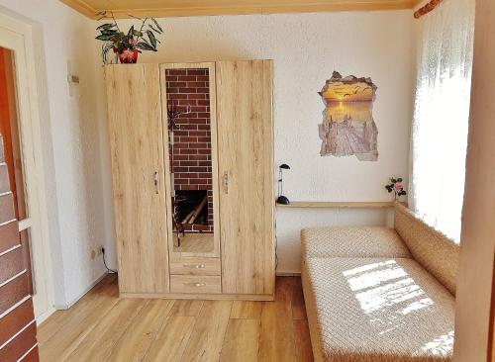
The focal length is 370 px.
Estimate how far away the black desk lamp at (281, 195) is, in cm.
336.3
